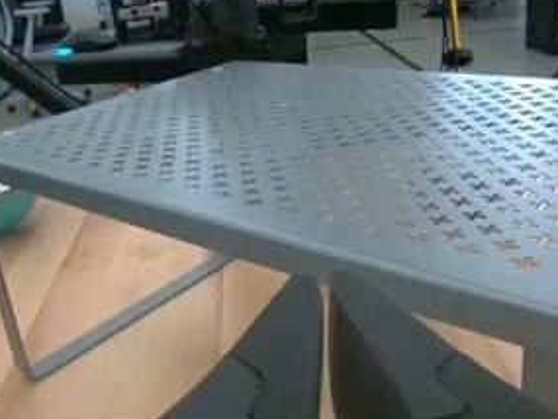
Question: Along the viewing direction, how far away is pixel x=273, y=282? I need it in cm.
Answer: around 48.3 centimeters

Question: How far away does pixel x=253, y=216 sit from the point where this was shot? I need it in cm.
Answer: around 21.7 centimeters

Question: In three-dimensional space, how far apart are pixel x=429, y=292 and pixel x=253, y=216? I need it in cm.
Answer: around 7.1 centimeters

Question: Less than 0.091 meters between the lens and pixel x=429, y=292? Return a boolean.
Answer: false

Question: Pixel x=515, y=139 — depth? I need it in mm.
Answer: around 271 millimeters

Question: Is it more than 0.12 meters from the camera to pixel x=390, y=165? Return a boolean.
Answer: true

